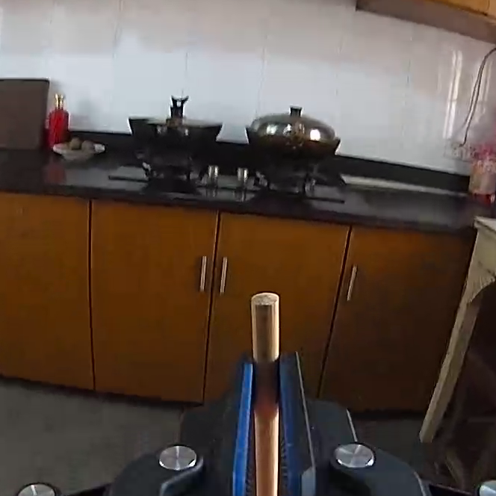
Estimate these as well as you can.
Quick one: depth of the pot near 283,135? Answer: 1.39 meters
